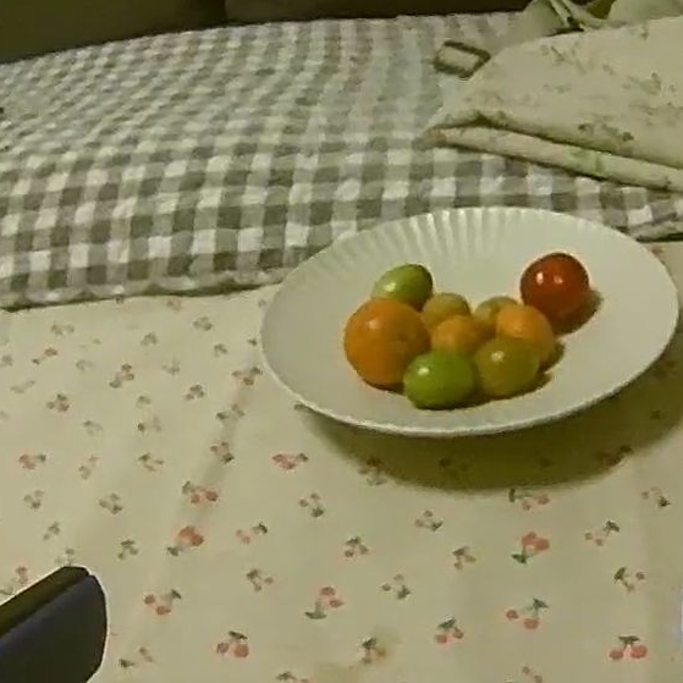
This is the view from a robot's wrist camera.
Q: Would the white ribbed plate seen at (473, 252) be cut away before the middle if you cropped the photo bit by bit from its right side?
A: yes
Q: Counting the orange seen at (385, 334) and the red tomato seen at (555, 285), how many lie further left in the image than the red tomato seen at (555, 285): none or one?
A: one
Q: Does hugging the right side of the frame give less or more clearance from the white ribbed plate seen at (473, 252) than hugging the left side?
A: less
